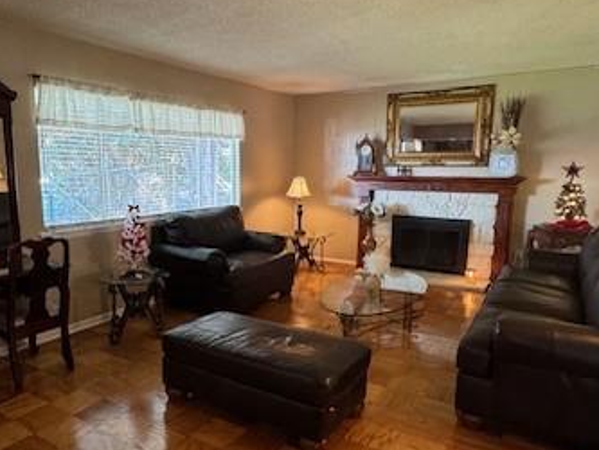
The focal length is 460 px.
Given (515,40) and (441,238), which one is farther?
(441,238)

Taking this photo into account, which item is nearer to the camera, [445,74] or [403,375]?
[403,375]

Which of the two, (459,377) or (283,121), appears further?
(283,121)

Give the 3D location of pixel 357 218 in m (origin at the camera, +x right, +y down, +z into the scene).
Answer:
(0.71, -0.07, 6.19)

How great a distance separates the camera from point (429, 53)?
423cm

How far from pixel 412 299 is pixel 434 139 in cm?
232

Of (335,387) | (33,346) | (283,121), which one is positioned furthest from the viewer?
(283,121)

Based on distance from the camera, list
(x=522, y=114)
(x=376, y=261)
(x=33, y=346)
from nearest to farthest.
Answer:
(x=33, y=346) → (x=376, y=261) → (x=522, y=114)

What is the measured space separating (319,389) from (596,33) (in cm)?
345

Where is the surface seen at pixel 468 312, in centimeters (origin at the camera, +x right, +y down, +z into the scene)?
(152, 81, 445)

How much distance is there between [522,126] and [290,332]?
3929 millimetres

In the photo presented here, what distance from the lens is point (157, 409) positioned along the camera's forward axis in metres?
2.45

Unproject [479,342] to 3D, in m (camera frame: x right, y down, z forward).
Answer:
(0.86, 0.58, 2.36)

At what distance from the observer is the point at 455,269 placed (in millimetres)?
5555

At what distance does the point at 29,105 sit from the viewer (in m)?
3.15

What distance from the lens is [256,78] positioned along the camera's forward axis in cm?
517

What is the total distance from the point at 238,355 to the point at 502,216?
13.0ft

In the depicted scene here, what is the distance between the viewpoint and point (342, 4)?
2.89m

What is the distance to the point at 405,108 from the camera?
18.7ft

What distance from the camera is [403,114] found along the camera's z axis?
572cm

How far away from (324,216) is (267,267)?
7.57 feet

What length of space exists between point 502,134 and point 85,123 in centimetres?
419

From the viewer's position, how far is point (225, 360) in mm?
2293
